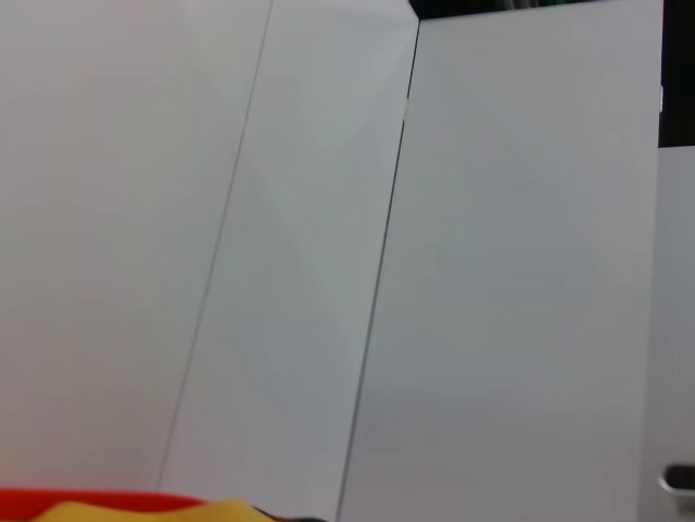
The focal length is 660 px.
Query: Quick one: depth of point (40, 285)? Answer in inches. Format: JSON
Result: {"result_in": 20.5}
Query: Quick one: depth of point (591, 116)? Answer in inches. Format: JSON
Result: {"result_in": 40.5}
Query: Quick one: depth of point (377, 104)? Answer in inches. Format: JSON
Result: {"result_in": 41.9}
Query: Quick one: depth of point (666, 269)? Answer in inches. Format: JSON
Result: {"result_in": 60.7}
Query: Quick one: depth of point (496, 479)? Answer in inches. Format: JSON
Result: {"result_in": 35.7}
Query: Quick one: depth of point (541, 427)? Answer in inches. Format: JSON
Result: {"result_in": 35.8}
